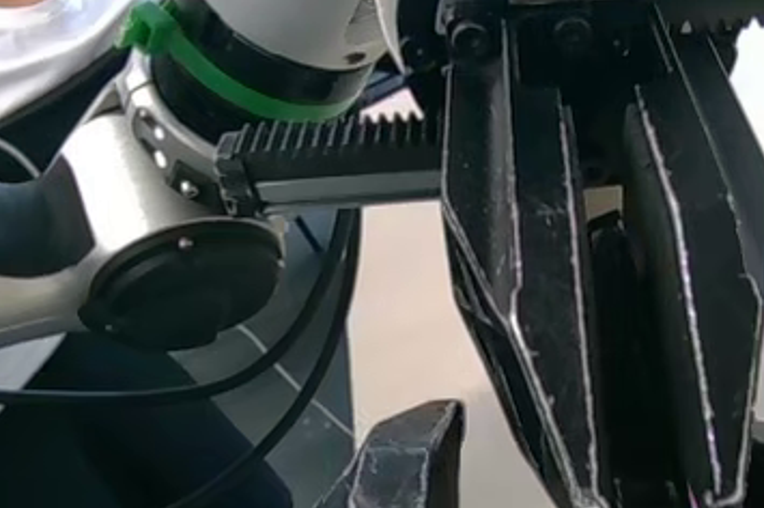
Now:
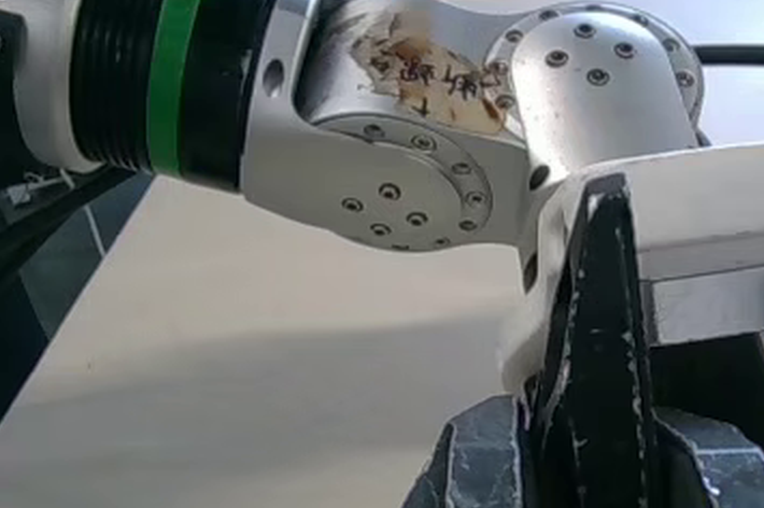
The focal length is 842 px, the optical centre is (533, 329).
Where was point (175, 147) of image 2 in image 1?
moved
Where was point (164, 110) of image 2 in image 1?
moved
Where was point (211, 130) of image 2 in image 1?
moved
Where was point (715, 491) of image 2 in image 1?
on the gripper
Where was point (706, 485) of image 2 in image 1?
on the gripper
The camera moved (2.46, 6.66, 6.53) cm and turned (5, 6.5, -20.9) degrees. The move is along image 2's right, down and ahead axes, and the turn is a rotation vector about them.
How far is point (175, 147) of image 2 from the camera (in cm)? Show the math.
Same point in image 1: it moved, so can't triangulate
Estimated depth ≈ 20.9 cm
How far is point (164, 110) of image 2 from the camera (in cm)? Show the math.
Same point in image 1: it moved, so can't triangulate
Estimated depth ≈ 20.3 cm
